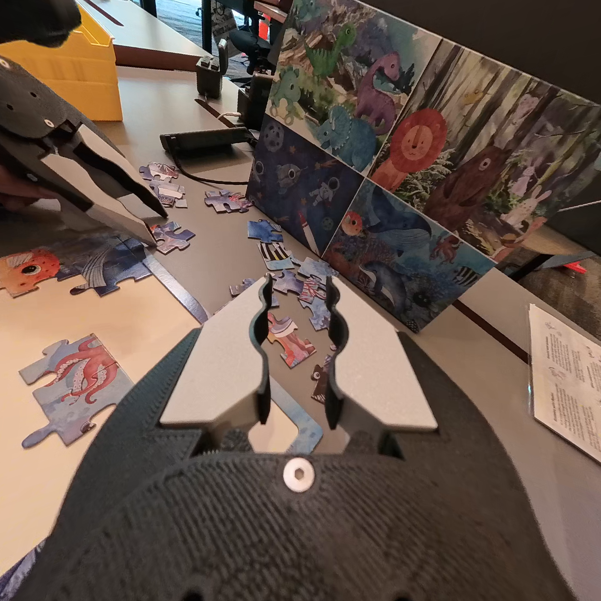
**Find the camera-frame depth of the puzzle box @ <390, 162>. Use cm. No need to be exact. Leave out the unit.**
25

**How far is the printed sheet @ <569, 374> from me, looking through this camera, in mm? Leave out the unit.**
327

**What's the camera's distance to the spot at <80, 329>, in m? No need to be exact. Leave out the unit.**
0.20

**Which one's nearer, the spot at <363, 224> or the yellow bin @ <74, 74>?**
spot at <363, 224>

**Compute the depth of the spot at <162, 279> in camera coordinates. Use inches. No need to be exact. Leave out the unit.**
10

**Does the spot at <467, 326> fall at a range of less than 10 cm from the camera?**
no

